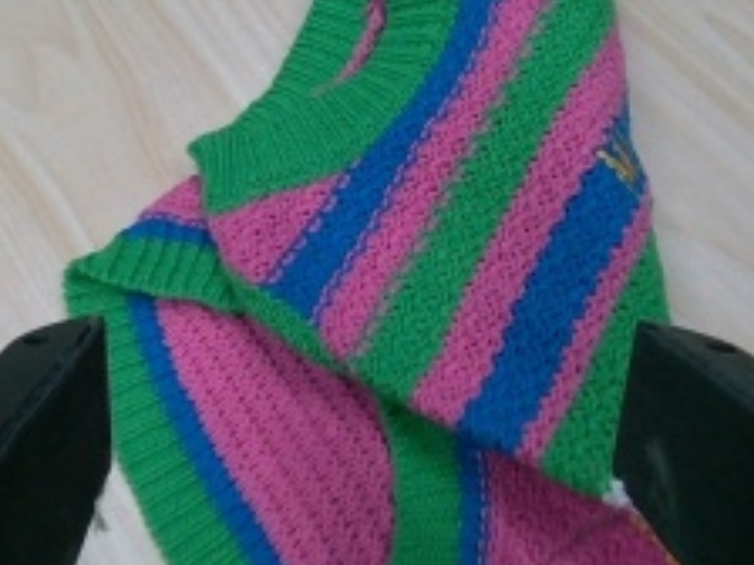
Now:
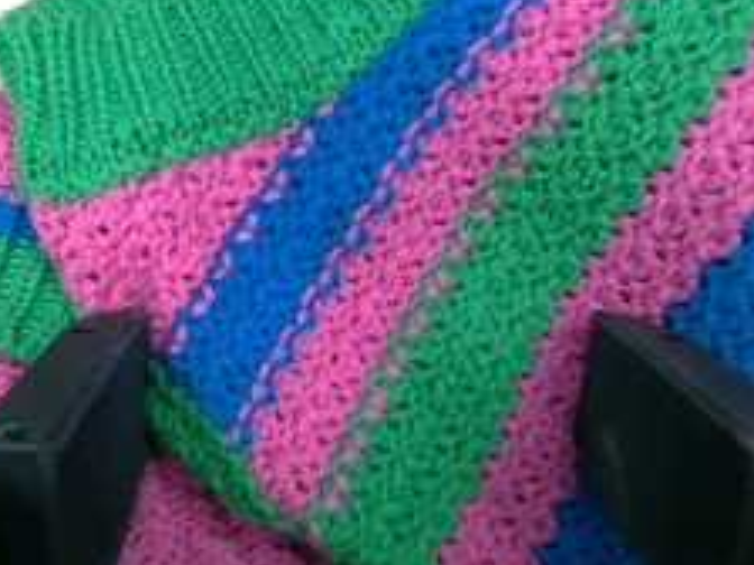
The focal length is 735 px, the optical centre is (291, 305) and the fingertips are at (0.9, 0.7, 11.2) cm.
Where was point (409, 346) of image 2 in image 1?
[402, 278]
